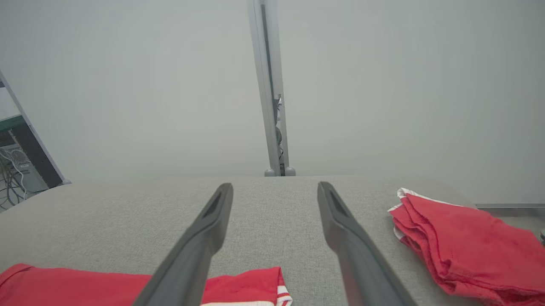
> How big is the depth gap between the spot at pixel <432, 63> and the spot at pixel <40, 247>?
around 20.6 centimetres
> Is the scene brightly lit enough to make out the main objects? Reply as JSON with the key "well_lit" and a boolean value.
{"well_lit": true}
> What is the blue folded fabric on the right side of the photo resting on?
The folded fabric on the right is red, not blue, and it rests on a grey surface.
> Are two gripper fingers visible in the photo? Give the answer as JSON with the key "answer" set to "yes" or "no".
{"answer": "yes"}
